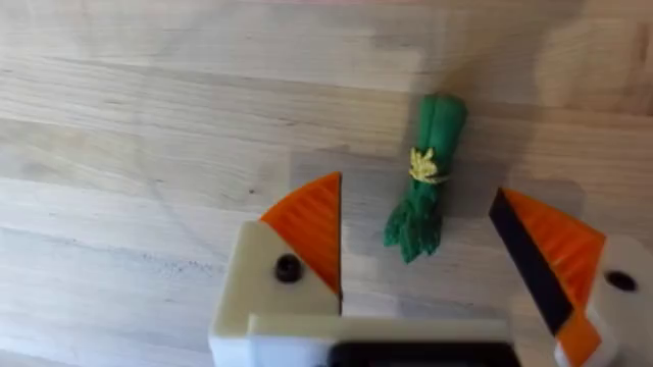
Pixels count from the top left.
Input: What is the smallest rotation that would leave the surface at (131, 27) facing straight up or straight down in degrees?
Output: Approximately 0°.
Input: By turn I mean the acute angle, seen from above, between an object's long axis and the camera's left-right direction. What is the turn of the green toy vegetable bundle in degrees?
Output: Approximately 85°.
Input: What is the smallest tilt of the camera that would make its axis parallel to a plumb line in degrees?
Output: Approximately 21°.
